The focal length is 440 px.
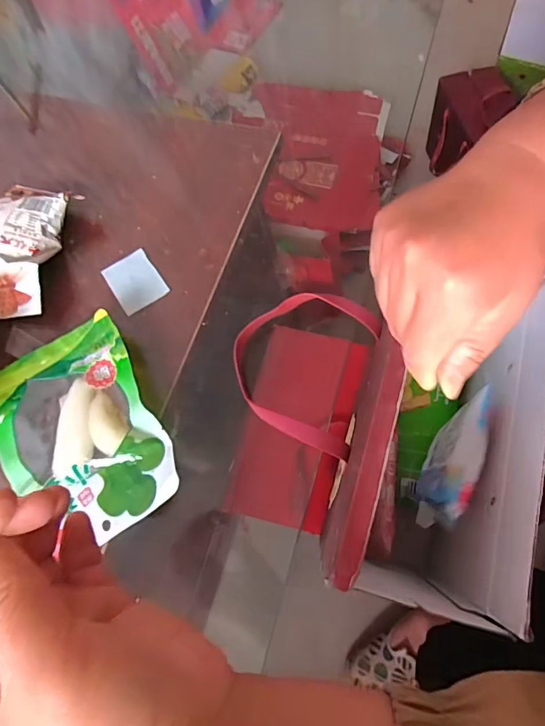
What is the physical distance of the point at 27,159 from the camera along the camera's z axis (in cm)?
95.3

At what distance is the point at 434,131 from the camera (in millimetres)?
873

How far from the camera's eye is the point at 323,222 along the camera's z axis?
89.7 cm

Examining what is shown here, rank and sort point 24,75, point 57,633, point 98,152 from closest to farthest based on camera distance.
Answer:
point 57,633 → point 24,75 → point 98,152

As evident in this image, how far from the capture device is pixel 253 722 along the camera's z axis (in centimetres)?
18.2

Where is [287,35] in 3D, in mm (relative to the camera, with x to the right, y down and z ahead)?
(71, -1122, 1409)

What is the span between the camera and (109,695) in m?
0.156

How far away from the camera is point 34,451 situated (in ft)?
1.191

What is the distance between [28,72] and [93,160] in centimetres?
22.6

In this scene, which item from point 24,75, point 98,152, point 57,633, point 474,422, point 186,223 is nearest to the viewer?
point 57,633

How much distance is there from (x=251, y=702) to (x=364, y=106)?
1075mm

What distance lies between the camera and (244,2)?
55.62 inches

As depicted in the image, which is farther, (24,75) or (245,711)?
(24,75)

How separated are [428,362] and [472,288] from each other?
0.045 metres

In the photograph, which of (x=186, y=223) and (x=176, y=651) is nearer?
(x=176, y=651)

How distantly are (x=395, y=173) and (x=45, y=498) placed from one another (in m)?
0.971

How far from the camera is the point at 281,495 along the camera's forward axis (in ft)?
1.738

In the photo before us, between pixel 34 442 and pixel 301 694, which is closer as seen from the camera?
pixel 301 694

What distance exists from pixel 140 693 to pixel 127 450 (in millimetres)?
196

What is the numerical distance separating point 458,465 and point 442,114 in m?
0.832

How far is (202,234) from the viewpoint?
414 millimetres

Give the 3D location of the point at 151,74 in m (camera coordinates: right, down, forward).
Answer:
(-0.306, -0.791, 1.189)

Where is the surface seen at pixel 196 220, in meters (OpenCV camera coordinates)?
(-0.065, -0.140, 0.420)
